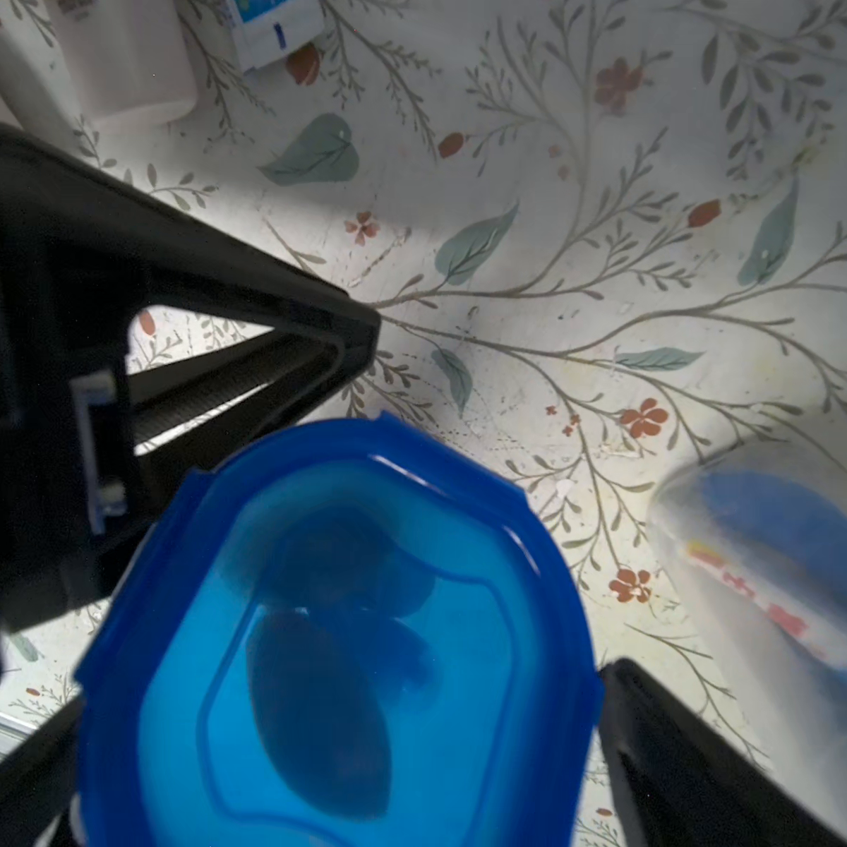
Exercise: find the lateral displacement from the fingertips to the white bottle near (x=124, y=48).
7.3 centimeters left
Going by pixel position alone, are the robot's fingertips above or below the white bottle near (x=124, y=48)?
below
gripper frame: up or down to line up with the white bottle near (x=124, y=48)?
up
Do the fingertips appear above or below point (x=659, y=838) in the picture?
above
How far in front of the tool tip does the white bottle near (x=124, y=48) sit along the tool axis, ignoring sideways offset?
10.0 centimeters
